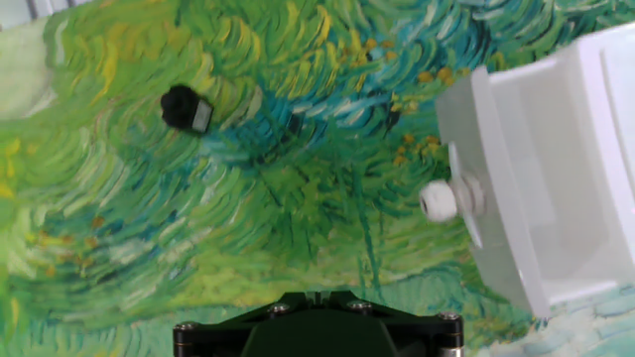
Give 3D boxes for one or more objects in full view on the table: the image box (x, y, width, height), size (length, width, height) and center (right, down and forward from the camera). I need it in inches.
1. black plastic knob: [161, 84, 52, 50], [1.4, 1.3, 3.4], [-4.5, -2.3, 16.2] in

